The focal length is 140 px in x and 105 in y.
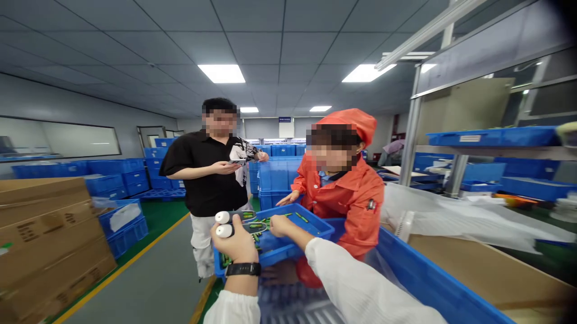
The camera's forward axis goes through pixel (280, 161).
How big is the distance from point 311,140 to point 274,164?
527 millimetres

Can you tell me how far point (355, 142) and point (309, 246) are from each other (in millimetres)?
392

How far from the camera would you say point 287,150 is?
2.477 m

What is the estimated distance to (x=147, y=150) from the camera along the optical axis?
2651 mm

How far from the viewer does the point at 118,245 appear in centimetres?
145.4

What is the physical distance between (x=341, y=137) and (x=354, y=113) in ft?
0.357

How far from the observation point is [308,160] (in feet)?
2.153

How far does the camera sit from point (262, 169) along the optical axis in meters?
0.990

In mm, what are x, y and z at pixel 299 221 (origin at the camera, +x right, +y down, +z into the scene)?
(85, 355, 630)

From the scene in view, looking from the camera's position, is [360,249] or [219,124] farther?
[219,124]

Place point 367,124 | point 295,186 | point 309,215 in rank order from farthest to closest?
point 295,186 → point 309,215 → point 367,124

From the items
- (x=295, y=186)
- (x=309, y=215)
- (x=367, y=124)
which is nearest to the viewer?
(x=367, y=124)

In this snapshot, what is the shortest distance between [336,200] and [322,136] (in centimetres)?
34.3

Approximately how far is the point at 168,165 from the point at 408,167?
1.435 m

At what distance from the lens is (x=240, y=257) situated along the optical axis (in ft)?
1.010

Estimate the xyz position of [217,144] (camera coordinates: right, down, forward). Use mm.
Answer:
(-397, -147, 889)

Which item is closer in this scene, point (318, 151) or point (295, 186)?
point (318, 151)

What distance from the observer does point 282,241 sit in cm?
49.9

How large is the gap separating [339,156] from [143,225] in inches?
93.20

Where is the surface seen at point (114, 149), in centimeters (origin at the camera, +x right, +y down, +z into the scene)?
(-407.9, -41.5, 345.1)

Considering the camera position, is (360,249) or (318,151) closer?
(360,249)

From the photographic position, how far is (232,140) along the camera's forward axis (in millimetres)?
967

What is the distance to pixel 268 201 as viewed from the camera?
1061 mm
